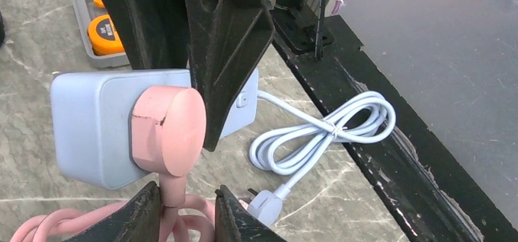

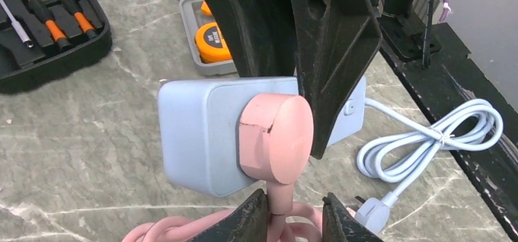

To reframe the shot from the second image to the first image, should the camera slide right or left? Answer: right
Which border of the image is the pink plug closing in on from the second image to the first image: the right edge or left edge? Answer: left edge
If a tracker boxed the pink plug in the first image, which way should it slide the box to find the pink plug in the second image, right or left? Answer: right
